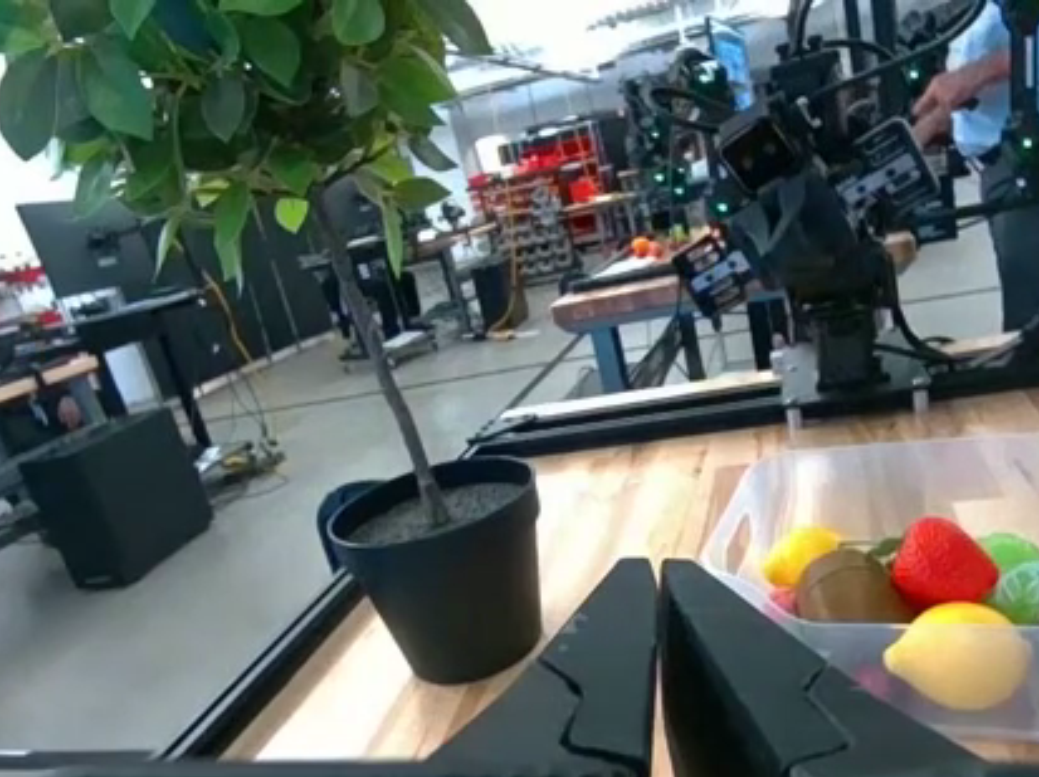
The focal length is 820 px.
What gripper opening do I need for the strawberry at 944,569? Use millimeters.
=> Around 40 mm across.
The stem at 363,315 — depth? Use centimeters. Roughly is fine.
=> It's roughly 42 cm from the lens.
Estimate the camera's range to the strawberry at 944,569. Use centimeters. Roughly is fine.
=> The depth is 35 cm.
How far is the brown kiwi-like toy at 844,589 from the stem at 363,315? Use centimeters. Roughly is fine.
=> About 27 cm apart.
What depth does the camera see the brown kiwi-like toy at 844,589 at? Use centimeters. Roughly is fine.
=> Depth: 36 cm.
